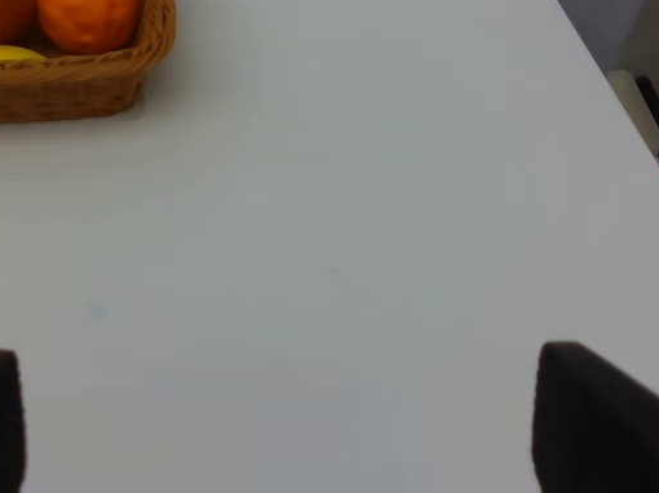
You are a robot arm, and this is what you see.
Q: How far do I need to slide sideways to line up with the orange-tan basket located at (39, 93)?
A: Left: 5.3 inches.
Q: How far must the jaws travel forward to reach the level of the orange-tan basket located at (39, 93)?
A: 14.3 inches.
